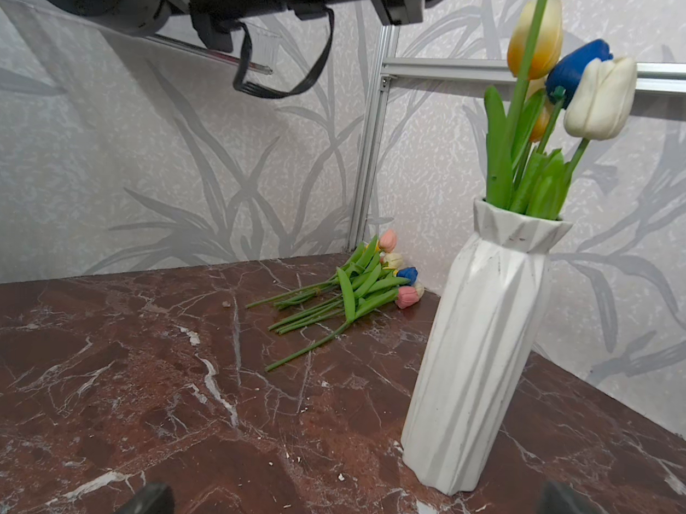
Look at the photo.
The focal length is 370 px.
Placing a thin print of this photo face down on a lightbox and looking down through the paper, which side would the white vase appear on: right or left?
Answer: Left
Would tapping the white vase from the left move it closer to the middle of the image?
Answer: No
